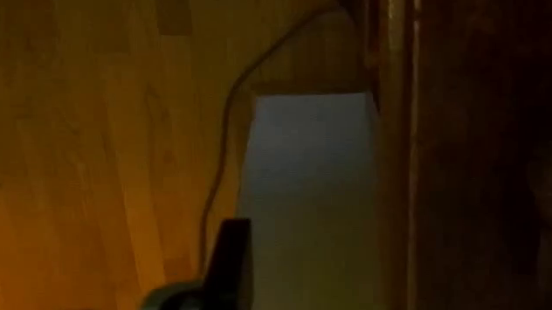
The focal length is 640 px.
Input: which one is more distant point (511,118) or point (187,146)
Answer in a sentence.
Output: Point (187,146) is further away.
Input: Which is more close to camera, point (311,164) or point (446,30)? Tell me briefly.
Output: Point (446,30), by the look of it.
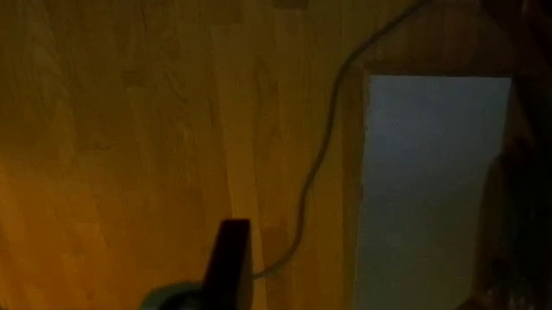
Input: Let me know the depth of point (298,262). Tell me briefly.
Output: Maybe 1348 mm.
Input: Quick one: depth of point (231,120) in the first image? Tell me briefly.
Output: Around 1168 mm.
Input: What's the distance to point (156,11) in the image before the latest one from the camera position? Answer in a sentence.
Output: I'd estimate 1086 mm.
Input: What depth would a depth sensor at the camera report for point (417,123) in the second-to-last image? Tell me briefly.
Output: Somewhere near 255 mm.
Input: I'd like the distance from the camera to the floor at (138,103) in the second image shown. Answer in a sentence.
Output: It's 1199 mm away.
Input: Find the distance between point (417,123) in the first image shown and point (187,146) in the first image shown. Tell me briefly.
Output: Roughly 963 mm in a straight line.
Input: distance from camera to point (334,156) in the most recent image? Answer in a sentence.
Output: It's roughly 1194 mm from the lens.
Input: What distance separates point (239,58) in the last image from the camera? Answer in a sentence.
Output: The depth is 1118 mm.
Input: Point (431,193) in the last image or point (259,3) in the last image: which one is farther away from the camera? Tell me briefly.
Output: Point (259,3) in the last image.
